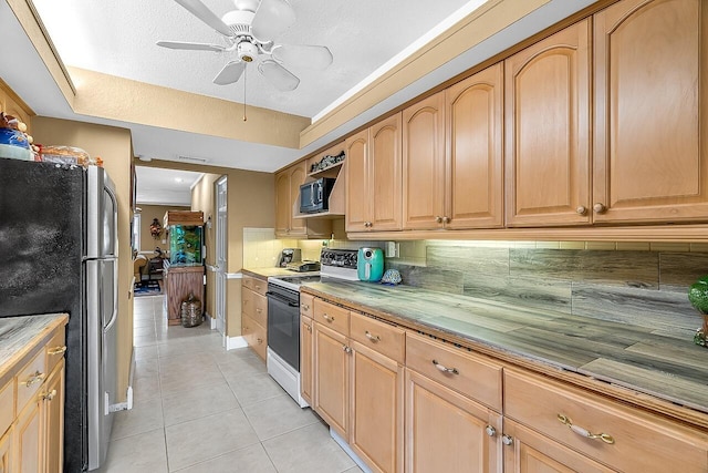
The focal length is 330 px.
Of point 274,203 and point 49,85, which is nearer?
point 49,85

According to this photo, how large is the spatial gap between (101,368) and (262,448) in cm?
106

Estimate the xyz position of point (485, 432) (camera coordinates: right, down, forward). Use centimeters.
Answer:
(47, 70, 119)

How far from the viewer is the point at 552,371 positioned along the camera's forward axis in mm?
996

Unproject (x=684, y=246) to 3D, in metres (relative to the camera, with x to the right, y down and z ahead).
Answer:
(1.28, 0.04, 1.28)

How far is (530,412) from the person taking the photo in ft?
3.44

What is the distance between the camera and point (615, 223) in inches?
46.5

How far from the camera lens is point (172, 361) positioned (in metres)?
3.54

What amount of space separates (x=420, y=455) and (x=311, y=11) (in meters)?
2.13

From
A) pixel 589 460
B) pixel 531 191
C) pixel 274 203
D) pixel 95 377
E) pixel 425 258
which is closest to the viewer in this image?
pixel 589 460

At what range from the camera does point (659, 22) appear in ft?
3.51

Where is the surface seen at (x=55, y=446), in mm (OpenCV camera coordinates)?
(-1332, 939, 1478)

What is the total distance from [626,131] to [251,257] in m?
3.77

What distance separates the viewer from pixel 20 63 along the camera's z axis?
5.31 feet

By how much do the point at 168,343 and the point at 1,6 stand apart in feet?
12.3

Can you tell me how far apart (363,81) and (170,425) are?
2783 mm

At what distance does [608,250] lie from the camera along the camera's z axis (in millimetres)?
1482

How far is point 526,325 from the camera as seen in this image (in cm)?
140

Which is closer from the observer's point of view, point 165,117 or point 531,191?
point 531,191

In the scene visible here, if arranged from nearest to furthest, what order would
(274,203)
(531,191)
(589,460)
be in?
(589,460) < (531,191) < (274,203)

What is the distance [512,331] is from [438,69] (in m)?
1.31

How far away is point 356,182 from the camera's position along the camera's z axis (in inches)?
102

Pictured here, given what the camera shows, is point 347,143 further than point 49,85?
Yes
